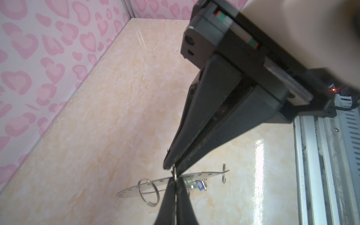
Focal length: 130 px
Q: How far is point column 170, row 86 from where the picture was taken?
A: about 430 millimetres
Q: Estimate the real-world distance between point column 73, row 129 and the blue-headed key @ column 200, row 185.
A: about 424 millimetres
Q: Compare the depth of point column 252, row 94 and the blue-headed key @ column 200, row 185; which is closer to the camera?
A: point column 252, row 94
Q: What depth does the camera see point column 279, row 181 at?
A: about 271 millimetres
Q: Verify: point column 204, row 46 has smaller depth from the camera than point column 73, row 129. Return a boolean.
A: true
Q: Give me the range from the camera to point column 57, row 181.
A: about 344 millimetres
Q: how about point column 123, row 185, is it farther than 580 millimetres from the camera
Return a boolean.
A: false
